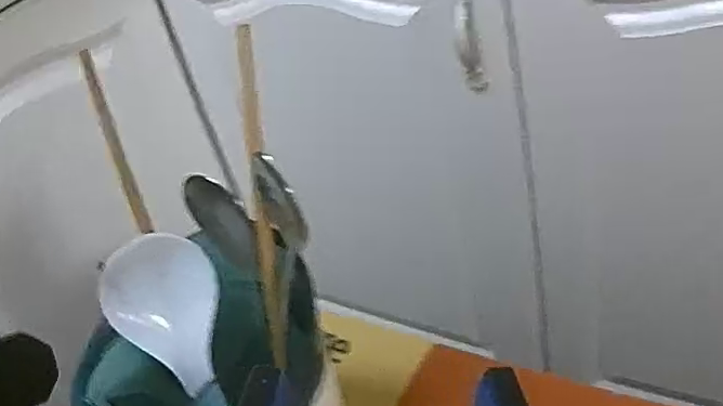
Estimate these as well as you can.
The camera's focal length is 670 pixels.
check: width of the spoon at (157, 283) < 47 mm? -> no
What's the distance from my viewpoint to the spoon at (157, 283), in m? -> Maybe 0.297 m.
